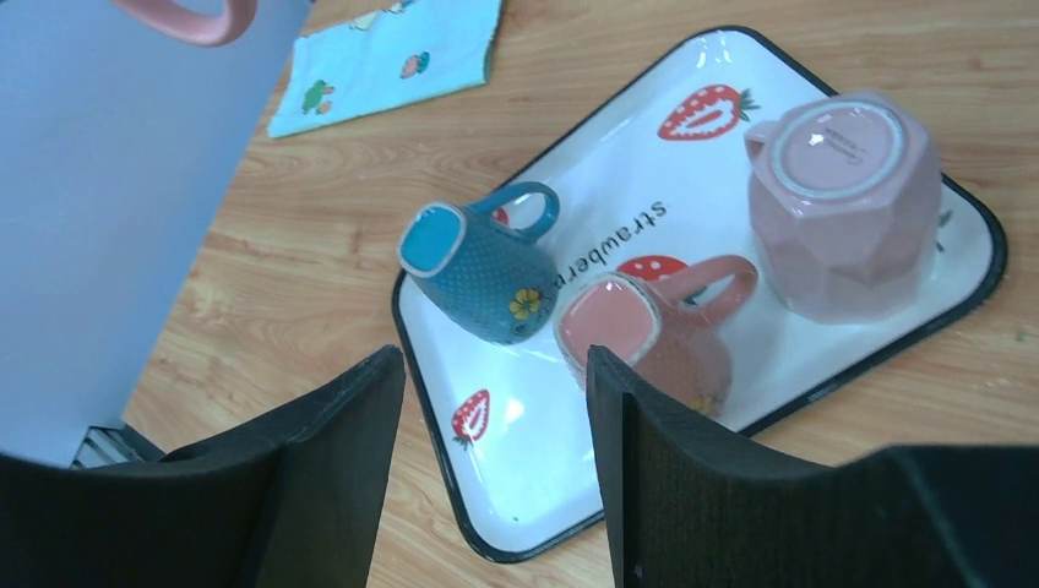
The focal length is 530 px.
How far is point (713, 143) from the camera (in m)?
0.37
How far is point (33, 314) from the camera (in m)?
0.63
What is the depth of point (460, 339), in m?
0.43
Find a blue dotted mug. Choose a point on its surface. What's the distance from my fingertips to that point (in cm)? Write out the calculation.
Where the fingertips would meet: pixel (493, 360), depth ≈ 14.9 cm
Blue dotted mug: pixel (474, 262), depth ≈ 32.7 cm
Ahead = object depth − fingertip depth = 32.7 − 14.9 = 17.8 cm
Right of the fingertips ≈ -1.9 cm
Down from the fingertips ≈ -3.7 cm
Total distance = √(ahead² + right² + down²) = √(17.8² + (-1.9)² + (-3.7)²) = 18.3 cm
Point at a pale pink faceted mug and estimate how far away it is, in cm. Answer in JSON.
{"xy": [846, 177], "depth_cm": 21.1}
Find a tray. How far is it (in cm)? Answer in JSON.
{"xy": [651, 190], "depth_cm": 38.5}
